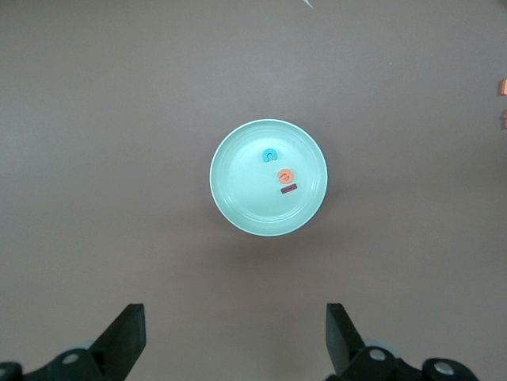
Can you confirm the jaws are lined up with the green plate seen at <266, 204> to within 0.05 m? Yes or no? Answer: Yes.
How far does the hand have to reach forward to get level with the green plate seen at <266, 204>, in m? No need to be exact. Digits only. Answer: 0.38
